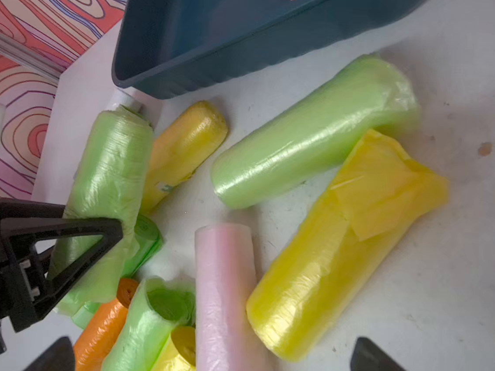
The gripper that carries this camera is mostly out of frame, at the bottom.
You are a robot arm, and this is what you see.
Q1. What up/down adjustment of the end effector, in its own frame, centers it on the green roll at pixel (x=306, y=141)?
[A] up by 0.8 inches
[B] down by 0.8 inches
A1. A

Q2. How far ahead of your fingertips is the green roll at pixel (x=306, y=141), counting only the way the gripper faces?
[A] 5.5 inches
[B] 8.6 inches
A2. A

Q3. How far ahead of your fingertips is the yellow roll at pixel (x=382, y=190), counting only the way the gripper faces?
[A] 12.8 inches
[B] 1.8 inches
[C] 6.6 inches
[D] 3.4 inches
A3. D

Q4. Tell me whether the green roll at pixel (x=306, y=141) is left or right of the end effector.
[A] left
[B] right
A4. B

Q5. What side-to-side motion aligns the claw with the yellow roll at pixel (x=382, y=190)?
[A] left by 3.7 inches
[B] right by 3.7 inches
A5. B

